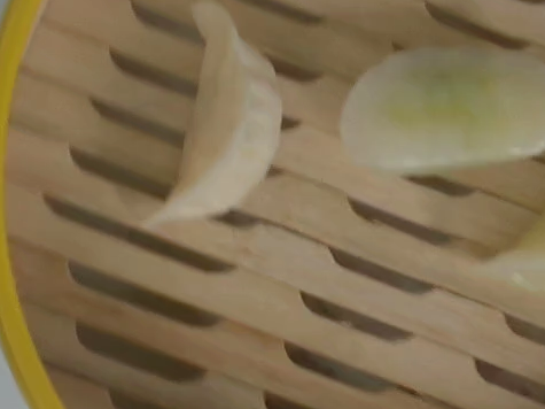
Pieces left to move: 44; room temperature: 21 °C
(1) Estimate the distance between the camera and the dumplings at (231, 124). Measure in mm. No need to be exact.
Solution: ~244mm
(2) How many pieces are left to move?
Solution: There are 44 pieces left to move.
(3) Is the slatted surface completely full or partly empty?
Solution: Partly empty
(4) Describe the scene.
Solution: Pale dumplings sit on a slatted, light wooden surface with a curved yellow rim at the left. One is crescent-shaped, another is oblong with a green tint, and a third is cut off at the right edge. The image is slightly blurry.
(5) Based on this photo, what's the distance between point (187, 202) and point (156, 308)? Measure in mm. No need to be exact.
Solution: ~30mm
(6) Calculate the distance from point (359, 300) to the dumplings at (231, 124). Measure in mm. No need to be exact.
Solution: ~59mm
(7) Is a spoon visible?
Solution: No, there is no spoon in view.
